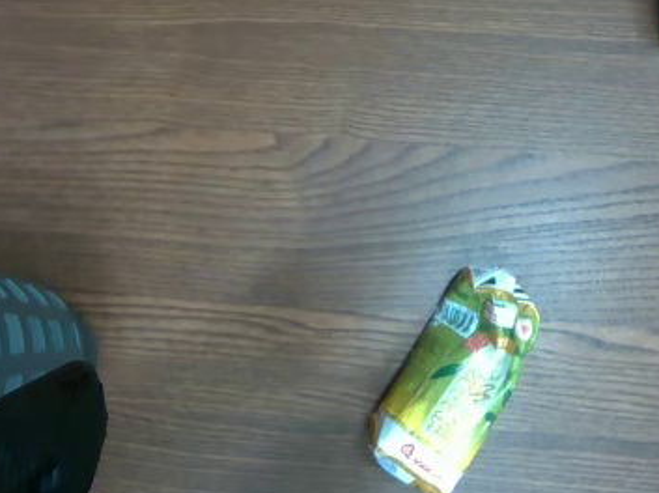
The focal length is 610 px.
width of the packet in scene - 2.5 in.
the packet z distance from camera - 14.3 in.
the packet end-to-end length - 5.4 in.
